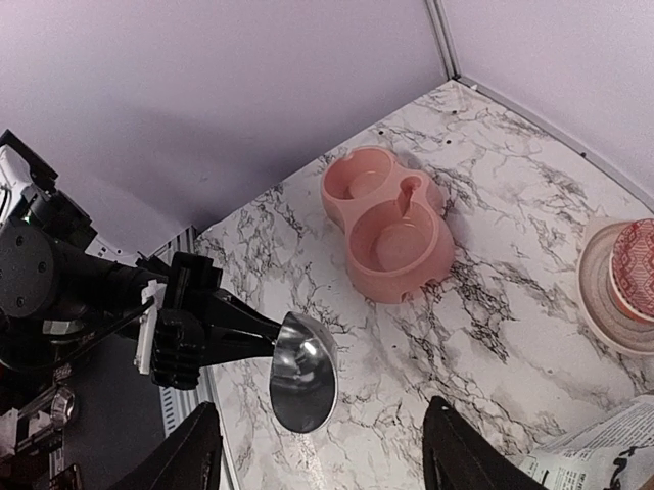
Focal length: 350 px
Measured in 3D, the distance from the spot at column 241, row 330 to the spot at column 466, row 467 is 7.9 in.
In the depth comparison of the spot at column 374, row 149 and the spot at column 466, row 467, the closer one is the spot at column 466, row 467.
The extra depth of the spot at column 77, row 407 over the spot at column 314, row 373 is 15.0 in.
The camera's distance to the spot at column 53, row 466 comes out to 21.7 in.
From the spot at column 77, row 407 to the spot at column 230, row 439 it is 18.5 in.
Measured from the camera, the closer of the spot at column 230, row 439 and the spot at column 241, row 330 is the spot at column 241, row 330.
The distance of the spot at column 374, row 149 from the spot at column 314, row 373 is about 18.0 in.
